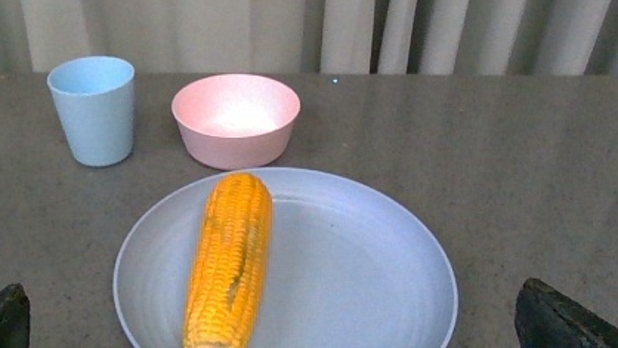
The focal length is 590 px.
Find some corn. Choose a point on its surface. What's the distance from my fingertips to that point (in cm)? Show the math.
Where the fingertips would meet: pixel (268, 297), depth ≈ 10.0 cm
Corn: pixel (229, 265), depth ≈ 37.0 cm
Ahead = object depth - fingertip depth = 37.0 - 10.0 = 27.0 cm
Right of the fingertips ≈ -0.3 cm
Down from the fingertips ≈ 4.0 cm
Straight-line distance = √(ahead² + right² + down²) = √(27.0² + (-0.3)² + 4.0²) = 27.3 cm
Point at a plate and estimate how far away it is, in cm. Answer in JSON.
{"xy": [358, 314], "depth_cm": 39.3}
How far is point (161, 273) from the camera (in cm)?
42.0
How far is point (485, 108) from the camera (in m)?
0.645
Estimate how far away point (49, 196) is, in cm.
51.8
